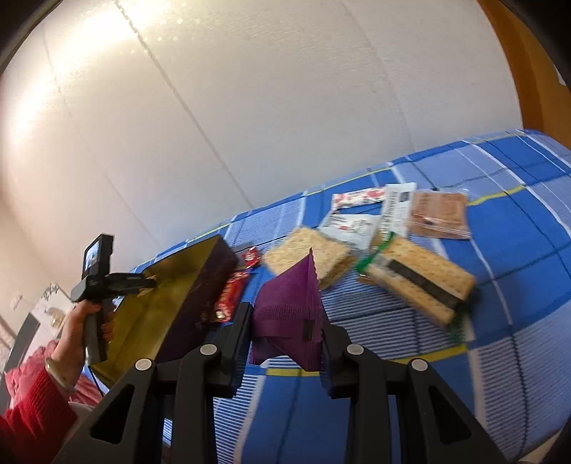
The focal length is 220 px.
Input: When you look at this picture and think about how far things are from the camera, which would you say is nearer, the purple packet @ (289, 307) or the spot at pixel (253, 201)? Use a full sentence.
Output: Comparing the purple packet @ (289, 307) with the spot at pixel (253, 201), the nearer to the camera is the purple packet @ (289, 307).
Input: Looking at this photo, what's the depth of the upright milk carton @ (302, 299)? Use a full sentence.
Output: I can't tell, because I don't see any upright milk carton.
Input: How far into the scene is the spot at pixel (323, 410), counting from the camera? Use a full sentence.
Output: Relative to the camera, the spot at pixel (323, 410) sits at a depth of 120 millimetres.
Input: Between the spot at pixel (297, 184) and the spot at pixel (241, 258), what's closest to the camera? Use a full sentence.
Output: Of the spot at pixel (297, 184) and the spot at pixel (241, 258), the one in front from the camera's view is the spot at pixel (241, 258).
